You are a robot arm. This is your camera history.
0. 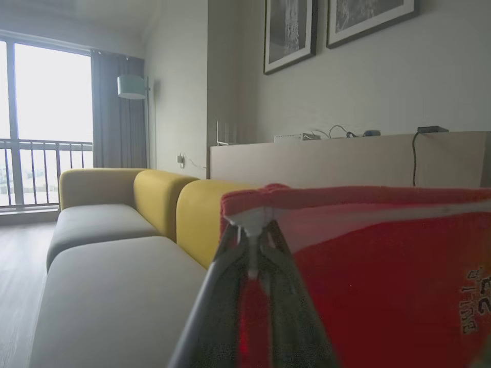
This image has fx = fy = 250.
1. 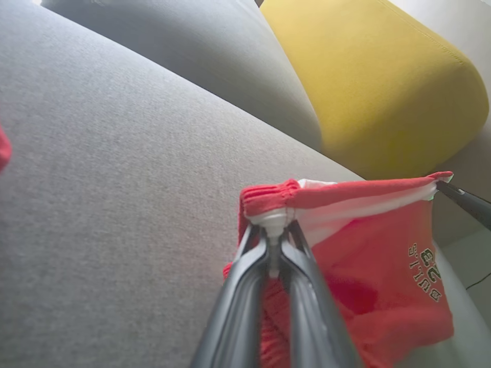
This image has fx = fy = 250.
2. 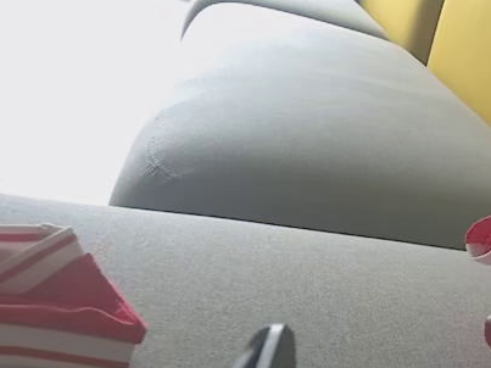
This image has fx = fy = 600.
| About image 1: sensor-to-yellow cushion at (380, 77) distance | 0.6 metres |
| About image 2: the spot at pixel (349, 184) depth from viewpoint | 0.7 metres |
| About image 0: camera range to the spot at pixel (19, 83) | 2.9 metres |
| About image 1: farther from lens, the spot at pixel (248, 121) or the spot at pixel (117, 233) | The spot at pixel (248, 121) |
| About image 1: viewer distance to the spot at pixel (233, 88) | 0.5 metres |
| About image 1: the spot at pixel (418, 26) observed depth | 0.6 metres |
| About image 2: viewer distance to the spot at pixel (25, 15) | 2.6 metres |
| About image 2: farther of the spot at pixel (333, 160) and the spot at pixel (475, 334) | The spot at pixel (333, 160) |
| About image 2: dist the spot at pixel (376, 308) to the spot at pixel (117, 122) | 1.5 metres |
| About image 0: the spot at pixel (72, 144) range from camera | 3.2 metres |
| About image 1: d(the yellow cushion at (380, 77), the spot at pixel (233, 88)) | 0.4 metres |
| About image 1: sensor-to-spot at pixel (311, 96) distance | 0.7 metres |
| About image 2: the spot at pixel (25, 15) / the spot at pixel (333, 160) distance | 2.2 metres |
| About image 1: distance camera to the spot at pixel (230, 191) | 0.2 metres |
